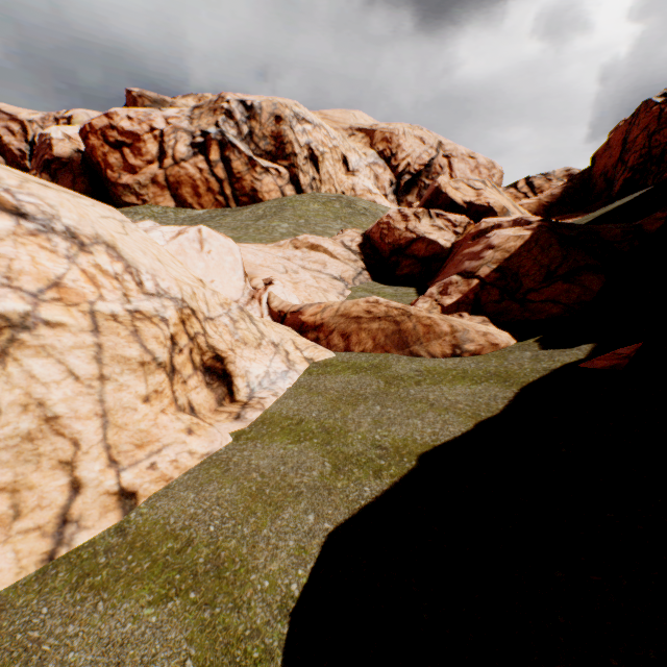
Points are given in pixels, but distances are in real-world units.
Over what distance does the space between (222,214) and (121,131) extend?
16.3 metres

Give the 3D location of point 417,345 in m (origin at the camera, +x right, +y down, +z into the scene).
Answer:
(2.47, 0.35, 9.81)

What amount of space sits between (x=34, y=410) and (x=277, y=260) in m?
14.5

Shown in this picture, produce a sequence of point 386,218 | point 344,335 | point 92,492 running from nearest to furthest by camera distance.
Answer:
1. point 92,492
2. point 344,335
3. point 386,218

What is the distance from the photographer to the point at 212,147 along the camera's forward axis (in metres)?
40.0

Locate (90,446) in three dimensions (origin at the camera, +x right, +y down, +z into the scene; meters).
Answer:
(-3.83, 1.78, 5.24)

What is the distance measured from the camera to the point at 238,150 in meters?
40.5

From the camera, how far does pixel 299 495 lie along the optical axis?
523 centimetres

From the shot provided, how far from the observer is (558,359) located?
7.74m

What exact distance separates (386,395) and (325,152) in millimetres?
48376

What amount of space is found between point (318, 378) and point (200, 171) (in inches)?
1615

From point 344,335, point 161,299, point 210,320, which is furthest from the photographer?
point 344,335

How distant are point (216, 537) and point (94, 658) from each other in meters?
1.55

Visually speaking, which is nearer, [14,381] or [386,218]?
[14,381]

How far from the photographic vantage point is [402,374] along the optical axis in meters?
8.62

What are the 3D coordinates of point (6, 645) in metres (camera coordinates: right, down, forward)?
(-3.63, 3.47, 3.71)

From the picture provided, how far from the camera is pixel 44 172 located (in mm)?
42938

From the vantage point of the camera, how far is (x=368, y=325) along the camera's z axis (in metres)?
10.6

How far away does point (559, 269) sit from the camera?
39.6 feet

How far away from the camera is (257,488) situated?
543 cm

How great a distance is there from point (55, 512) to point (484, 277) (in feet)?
44.8

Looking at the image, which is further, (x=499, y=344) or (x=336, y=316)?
(x=336, y=316)

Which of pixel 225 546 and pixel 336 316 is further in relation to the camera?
pixel 336 316
